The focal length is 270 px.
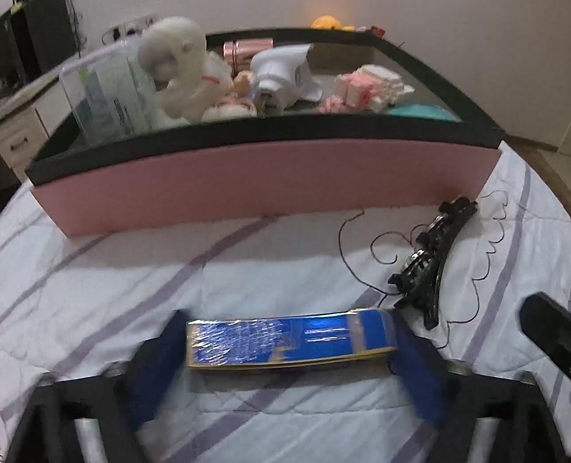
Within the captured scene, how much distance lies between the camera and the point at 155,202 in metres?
0.125

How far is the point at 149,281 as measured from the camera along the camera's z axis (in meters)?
0.112

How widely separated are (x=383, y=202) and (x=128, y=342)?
0.140 meters

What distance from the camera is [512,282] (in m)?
0.106

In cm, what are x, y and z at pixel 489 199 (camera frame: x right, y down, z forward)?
(13.6, -2.3, 14.5)

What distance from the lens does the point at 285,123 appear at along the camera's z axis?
0.343 ft

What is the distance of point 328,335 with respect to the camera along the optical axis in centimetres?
8.9

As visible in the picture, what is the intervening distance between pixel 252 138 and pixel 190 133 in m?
0.026

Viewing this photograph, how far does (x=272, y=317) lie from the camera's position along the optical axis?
0.103 metres

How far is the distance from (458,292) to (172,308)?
12.7 centimetres

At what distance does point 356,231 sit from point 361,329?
2.09 inches

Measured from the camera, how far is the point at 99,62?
0.373ft

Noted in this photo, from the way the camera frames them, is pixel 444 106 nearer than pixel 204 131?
No

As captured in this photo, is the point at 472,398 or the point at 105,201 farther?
the point at 105,201

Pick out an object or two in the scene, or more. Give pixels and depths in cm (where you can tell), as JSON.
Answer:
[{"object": "clear container", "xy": [106, 95]}, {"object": "shiny blue flat box", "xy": [288, 341], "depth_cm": 8.8}, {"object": "pink storage box", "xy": [264, 181], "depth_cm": 12.5}, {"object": "black hair clip", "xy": [434, 259], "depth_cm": 11.1}, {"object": "white plush", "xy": [184, 71], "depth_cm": 13.1}]

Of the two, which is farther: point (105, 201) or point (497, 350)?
point (105, 201)

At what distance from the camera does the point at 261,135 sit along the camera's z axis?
0.107 metres

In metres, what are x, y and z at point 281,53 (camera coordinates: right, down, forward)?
(-0.003, -0.136, 0.176)
